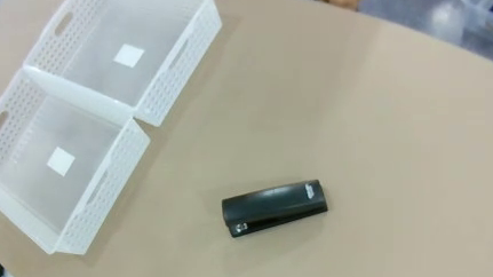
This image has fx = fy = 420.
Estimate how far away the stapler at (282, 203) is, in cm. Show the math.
Physical span ≈ 11.3 cm
Opposite edges: (225, 220), (322, 192)
Span in the image = √((322 − 225)² + (220 − 192)²) = 101 px
Distance = focal length × physical span ÷ span in the image = 420 × 11.3 ÷ 101 = 47.0 cm
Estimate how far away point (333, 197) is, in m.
0.467
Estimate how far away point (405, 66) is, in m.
0.477
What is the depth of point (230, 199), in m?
0.463
